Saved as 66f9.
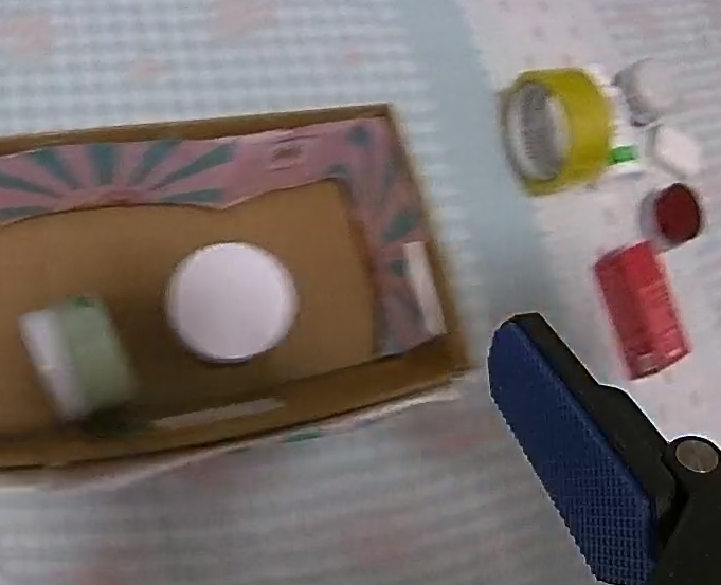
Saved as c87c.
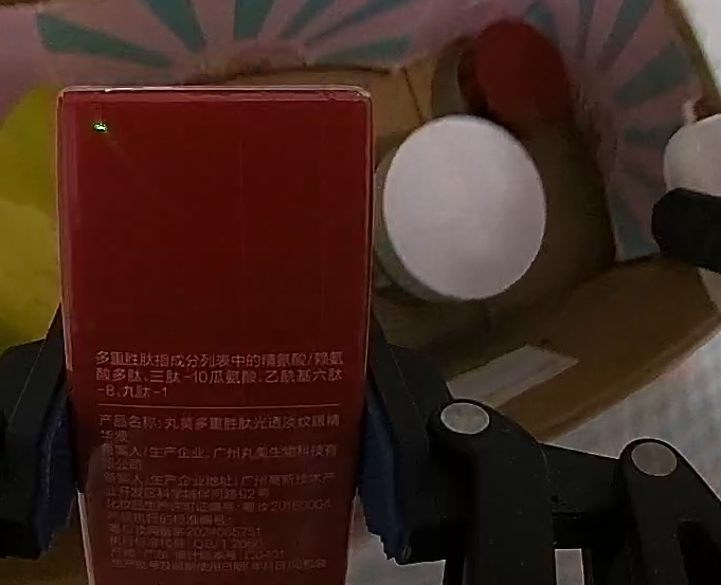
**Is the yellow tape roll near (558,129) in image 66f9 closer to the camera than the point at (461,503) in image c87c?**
no

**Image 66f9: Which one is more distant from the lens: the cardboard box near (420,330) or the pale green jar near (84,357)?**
the cardboard box

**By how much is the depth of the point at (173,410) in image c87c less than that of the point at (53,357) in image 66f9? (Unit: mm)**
219 millimetres

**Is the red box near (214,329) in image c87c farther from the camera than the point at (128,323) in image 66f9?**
no

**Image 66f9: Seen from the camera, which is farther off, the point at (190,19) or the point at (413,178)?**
the point at (190,19)

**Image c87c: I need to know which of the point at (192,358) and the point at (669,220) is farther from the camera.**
the point at (669,220)

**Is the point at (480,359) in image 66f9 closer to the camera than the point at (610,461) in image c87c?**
no

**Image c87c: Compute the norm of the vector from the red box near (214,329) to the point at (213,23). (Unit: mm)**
154 millimetres

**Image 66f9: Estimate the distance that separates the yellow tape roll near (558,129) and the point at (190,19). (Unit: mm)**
295 millimetres

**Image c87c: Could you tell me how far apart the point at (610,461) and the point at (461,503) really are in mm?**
25 millimetres

